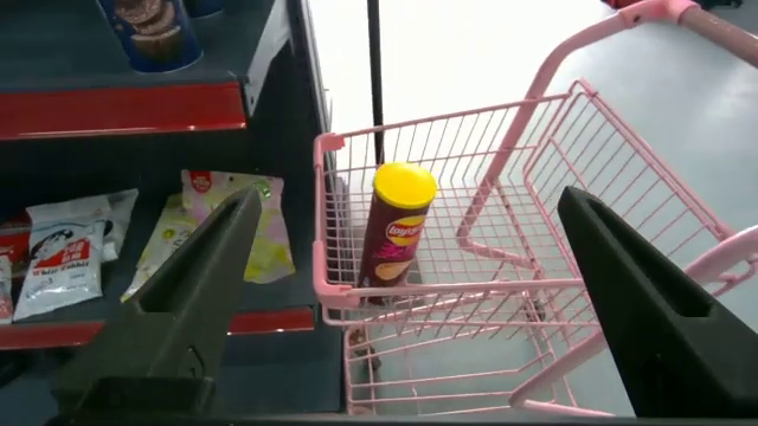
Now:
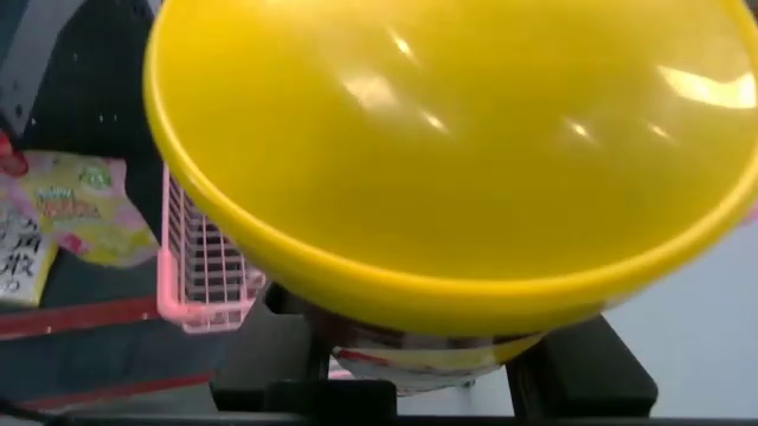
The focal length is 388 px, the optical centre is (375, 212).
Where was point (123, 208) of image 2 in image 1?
[275, 222]
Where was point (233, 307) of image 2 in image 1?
[378, 292]
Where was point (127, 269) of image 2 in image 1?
[265, 284]
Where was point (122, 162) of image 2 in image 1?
[281, 180]
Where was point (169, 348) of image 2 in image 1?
[279, 386]
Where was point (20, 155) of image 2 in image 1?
[208, 174]
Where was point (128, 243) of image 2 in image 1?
[271, 256]
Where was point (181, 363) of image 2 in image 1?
[288, 402]
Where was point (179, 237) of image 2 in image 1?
[326, 236]
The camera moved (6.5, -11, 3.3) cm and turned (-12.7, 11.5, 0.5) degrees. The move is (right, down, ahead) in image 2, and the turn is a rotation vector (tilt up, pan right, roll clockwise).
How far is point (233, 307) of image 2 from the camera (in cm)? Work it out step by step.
In image 1: (378, 292)
Lens distortion: small
Corrected for the turn = (378, 292) rotated by (12.7, -11.5, -0.5) degrees = (300, 206)
Parallax in y = 206 - 307 = -101 px
Pixels from centre = 206 - 212 = -6 px
Depth = (focal length × move down - pixels from centre × move ahead) / parallax = (388 × (-11) - (-6) × 3.3) / (-101) = (-4268 - (-19.8)) / (-101) = -4248.2 / (-101) = 42.1 cm
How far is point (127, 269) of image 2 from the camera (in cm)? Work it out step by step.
In image 1: (265, 284)
Lens distortion: small
Corrected for the turn = (265, 284) rotated by (12.7, -11.5, -0.5) degrees = (177, 201)
Parallax in y = 201 - 269 = -68 px
Pixels from centre = 201 - 212 = -11 px
Depth = (focal length × move down - pixels from centre × move ahead) / parallax = (388 × (-11) - (-11) × 3.3) / (-68) = (-4268 - (-36.3)) / (-68) = -4231.7 / (-68) = 62.2 cm
